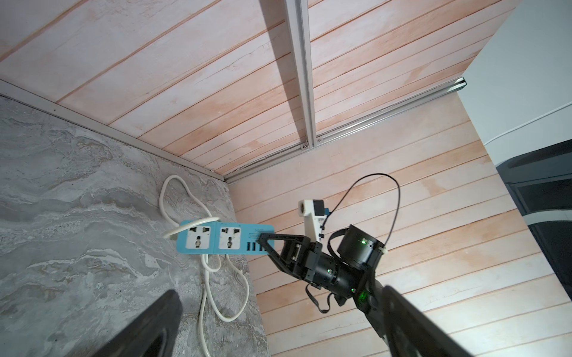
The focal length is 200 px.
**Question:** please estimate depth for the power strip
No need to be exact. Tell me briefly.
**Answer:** The depth of the power strip is 36 cm.

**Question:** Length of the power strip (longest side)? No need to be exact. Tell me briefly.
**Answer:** The maximum extent of the power strip is roughly 14 cm.

